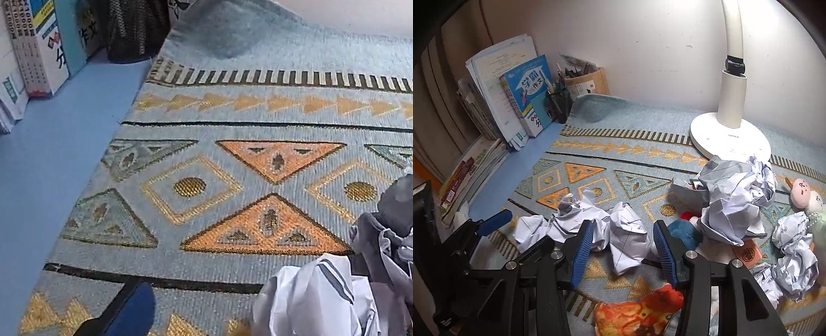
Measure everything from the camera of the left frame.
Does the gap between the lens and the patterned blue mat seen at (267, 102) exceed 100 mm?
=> yes
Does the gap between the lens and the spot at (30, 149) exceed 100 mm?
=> yes
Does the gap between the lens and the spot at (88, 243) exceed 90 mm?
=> yes
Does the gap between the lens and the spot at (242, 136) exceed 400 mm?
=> no
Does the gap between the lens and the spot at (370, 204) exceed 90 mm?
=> yes
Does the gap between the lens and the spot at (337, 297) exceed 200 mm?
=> no
